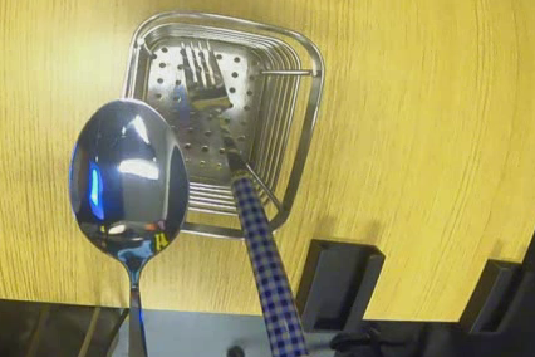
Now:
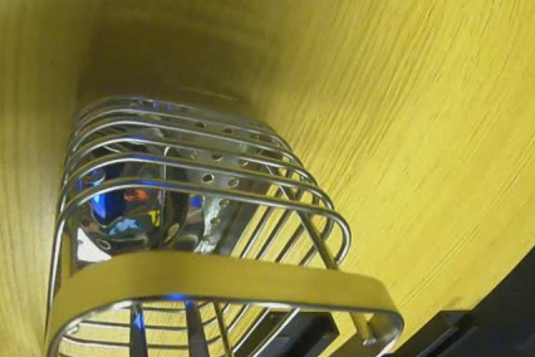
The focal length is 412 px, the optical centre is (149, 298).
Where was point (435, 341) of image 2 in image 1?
[489, 298]
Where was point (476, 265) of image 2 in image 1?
[499, 200]
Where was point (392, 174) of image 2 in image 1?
[375, 99]
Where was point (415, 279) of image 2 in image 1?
[442, 213]
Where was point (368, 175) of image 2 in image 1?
[356, 101]
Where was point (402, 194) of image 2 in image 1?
[391, 117]
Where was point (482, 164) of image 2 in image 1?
[448, 90]
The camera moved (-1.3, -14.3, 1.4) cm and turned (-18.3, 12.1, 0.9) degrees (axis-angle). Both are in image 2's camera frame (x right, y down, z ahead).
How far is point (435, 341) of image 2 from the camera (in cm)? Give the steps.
Same point in image 1: (489, 298)
Lens distortion: too large to triangulate
Depth by eye: about 28.7 cm
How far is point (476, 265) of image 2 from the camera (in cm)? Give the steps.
Same point in image 1: (499, 200)
Lens distortion: too large to triangulate
Depth by eye: about 23.0 cm
